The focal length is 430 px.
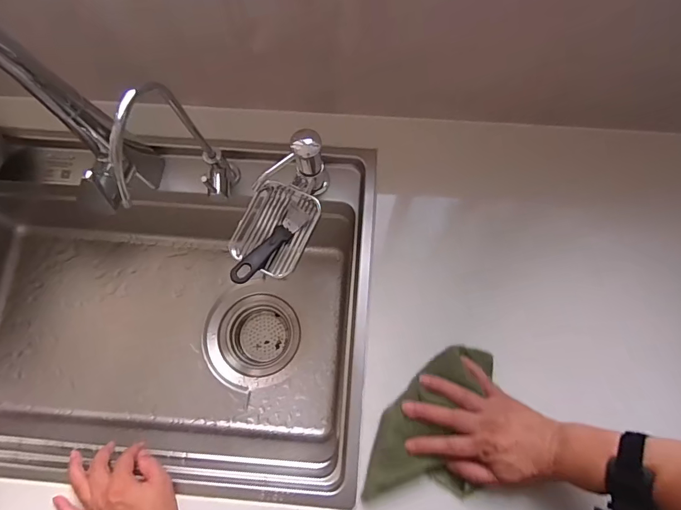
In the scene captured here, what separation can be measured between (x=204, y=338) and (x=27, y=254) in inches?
14.12

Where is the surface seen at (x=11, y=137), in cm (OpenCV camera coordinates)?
(-48.2, -17.3, 63.2)

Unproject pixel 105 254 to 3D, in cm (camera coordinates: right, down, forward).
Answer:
(-43.3, -0.1, 79.3)

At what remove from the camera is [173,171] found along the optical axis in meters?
0.643

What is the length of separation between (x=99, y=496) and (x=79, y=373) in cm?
32.6

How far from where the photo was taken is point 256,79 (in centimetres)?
66.2

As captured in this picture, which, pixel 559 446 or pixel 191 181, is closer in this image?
pixel 559 446

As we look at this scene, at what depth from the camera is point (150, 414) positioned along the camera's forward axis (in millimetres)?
716

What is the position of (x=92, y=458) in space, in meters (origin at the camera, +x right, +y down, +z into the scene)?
(-0.299, 0.246, 0.520)

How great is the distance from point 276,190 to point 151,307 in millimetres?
367

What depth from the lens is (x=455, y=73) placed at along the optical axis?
0.619 m

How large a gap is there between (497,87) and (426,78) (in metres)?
0.102

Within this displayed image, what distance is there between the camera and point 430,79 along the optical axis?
2.094 feet

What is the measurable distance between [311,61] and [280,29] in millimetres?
62

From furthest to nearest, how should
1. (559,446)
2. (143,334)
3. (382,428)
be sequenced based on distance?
1. (143,334)
2. (382,428)
3. (559,446)

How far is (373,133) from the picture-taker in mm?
675

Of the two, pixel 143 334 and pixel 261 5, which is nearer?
pixel 261 5

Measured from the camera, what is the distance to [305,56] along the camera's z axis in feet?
2.151

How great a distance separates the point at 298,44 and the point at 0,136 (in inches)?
17.71

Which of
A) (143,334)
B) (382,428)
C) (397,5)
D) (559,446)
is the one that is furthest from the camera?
(143,334)

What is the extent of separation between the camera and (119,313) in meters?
0.769

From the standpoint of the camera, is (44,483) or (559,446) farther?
(44,483)

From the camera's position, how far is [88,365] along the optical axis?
743mm
